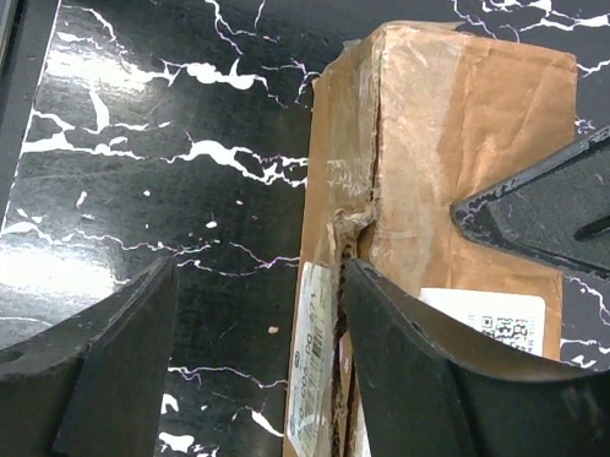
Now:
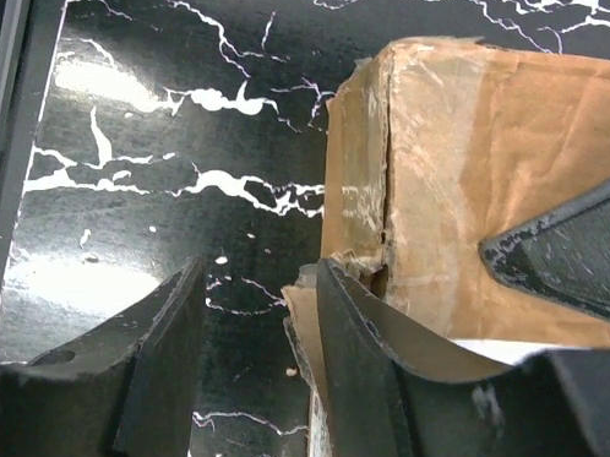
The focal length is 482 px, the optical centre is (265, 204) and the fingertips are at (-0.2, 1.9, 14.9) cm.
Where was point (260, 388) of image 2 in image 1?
[244, 344]
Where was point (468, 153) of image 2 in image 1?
[445, 126]
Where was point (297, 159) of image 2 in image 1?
[283, 134]
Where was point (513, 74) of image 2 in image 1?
[485, 58]
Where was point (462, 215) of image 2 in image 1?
[438, 179]
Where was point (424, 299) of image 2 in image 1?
[404, 251]
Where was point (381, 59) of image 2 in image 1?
[374, 38]
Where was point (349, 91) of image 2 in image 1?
[336, 70]
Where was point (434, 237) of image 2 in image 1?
[414, 197]
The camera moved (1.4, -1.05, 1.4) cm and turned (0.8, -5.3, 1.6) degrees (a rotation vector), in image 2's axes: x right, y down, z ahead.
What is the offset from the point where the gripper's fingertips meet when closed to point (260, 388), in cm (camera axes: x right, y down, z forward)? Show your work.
Same point in image 1: (244, 344)
Lens distortion: small
Corrected for the turn = (244, 344) rotated by (-0.8, 5.3, -1.6) degrees = (293, 351)
Parallax in y = 351 − 388 = -37 px
Pixels from centre = 351 − 204 = 147 px
Depth = (focal length × move down − pixels from centre × move ahead) ÷ parallax = (482 × (-1.05) − 147 × 1.4) ÷ (-37) = (-506.1 − 205.8) ÷ (-37) = -711.9 ÷ (-37) = 19.2 cm
Right of the camera = (x − centre x) × depth ÷ focal length = (260 − 265) × 19.2 ÷ 482 = -0.2 cm
Down from the camera = (y − centre y) × depth ÷ focal length = (388 − 204) × 19.2 ÷ 482 = 7.3 cm
From the fingertips = (right, down, depth) − fingertips = (-0.2, 7.3, 19.2) − (-0.2, 1.9, 14.9) = (0.0, 5.4, 4.3) cm
Between the fingers? no
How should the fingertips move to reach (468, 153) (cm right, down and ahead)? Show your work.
Same point in image 1: (445, 126)
Lens distortion: small
Corrected for the turn = (445, 126) rotated by (-0.8, 5.3, -1.6) degrees = (495, 124)
Parallax in y = 124 − 153 = -29 px
Pixels from centre = 124 − 204 = -80 px
Depth = (focal length × move down − pixels from centre × move ahead) ÷ parallax = (482 × (-1.05) − (-80) × 1.4) ÷ (-29) = (-506.1 − (-112)) ÷ (-29) = -394.1 ÷ (-29) = 13.6 cm
Right of the camera = (x − centre x) × depth ÷ focal length = (468 − 265) × 13.6 ÷ 482 = 5.7 cm
Down from the camera = (y − centre y) × depth ÷ focal length = (153 − 204) × 13.6 ÷ 482 = -1.4 cm
From the fingertips = (right, down, depth) − fingertips = (5.7, -1.4, 13.6) − (-0.2, 1.9, 14.9) = (5.9, -3.3, -1.3) cm
Between the fingers? no
